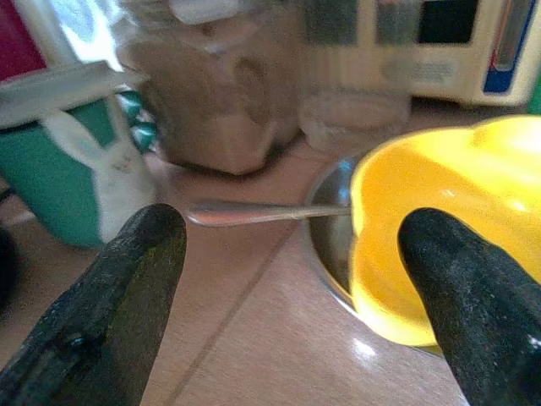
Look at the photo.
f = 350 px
| direct distance the point at (292,197)–the point at (282,332) (cm) | 10.7 |
| the point at (68,78) ↔ the point at (382,34) distance (cm) | 21.0 |
| the point at (211,326) distance from the point at (333,127) (cm) | 17.7 |
| measured depth of the point at (211,326) (cm) | 18.0 |
| the point at (333,127)/the point at (282,332) farther from lens | point at (333,127) |
